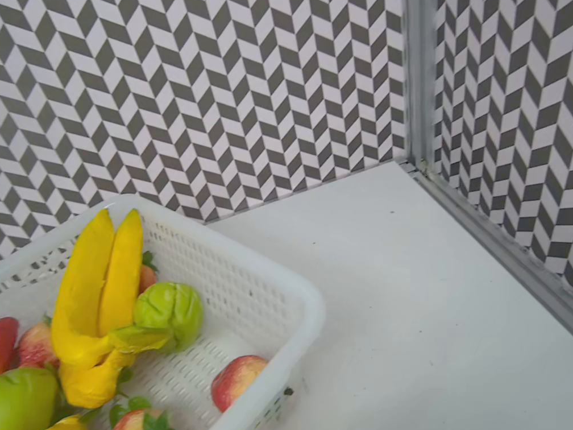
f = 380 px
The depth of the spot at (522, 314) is 32.8 centimetres.
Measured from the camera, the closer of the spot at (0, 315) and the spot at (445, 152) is the spot at (0, 315).
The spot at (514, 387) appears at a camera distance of 28.1 centimetres.
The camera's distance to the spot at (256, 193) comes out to 60.0 centimetres.
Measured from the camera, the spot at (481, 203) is 49.4 centimetres away.
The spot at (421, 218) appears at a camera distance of 46.3 centimetres.
